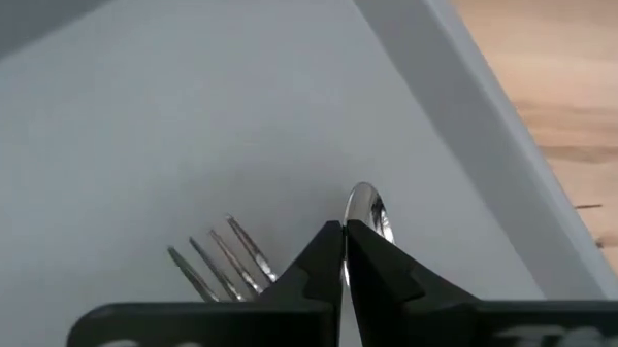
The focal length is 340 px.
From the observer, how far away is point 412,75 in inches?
5.49

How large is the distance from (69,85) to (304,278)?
0.356 feet

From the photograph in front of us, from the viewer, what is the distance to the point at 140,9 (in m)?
0.12

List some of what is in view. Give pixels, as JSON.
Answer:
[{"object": "bowl", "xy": [368, 217]}]

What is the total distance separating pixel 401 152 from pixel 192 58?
9.1cm

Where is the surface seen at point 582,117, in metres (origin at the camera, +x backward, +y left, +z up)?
(-0.165, -0.138, 0.028)

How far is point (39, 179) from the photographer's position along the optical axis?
0.372 ft

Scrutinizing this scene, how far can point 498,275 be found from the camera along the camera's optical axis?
150 mm

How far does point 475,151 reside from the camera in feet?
0.46

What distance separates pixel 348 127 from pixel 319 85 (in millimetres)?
20

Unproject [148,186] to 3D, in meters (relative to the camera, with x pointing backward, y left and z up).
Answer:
(-0.121, 0.058, -0.005)

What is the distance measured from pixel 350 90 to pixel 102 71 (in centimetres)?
9.2

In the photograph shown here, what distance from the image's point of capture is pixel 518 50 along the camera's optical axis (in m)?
0.16

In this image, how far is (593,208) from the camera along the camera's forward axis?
0.17 metres

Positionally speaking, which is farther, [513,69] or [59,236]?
[513,69]

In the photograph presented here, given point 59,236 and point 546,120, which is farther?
point 546,120

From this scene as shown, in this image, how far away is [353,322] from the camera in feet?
0.45

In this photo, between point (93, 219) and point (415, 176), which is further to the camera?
point (415, 176)
